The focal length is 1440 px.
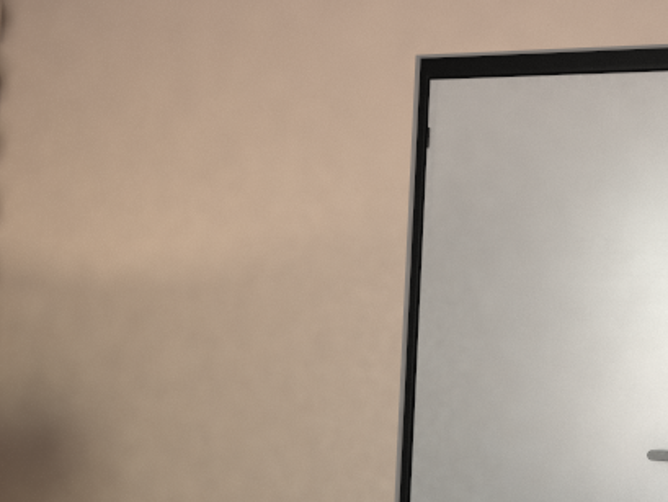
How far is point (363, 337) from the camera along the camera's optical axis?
4.23 metres

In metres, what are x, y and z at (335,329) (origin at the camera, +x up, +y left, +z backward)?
(-0.23, -0.01, -4.27)

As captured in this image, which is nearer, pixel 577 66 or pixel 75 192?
pixel 577 66

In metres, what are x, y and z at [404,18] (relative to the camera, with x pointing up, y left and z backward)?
(0.68, -0.21, -4.29)

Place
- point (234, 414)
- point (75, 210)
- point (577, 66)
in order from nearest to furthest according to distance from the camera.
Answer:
point (577, 66), point (234, 414), point (75, 210)

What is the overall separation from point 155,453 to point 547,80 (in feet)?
5.41

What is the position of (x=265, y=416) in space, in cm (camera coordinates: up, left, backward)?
(-50, 21, -433)

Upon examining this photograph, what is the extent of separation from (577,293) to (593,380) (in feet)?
0.82

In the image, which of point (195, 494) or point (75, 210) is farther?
point (75, 210)

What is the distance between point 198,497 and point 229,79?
4.25ft

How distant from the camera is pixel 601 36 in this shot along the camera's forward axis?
159 inches

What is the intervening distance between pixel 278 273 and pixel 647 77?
123 centimetres

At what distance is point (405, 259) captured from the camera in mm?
4206

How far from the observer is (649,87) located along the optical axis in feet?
13.2

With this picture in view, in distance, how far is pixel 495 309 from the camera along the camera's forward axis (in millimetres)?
4134

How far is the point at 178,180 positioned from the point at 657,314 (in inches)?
61.1

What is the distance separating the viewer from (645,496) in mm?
3900

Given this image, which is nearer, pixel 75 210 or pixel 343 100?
pixel 343 100

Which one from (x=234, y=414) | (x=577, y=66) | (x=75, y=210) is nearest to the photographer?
(x=577, y=66)

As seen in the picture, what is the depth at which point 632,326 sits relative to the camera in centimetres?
397

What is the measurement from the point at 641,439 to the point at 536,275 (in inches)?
21.7

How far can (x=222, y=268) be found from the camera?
4444 mm

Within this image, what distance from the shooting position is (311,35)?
174 inches
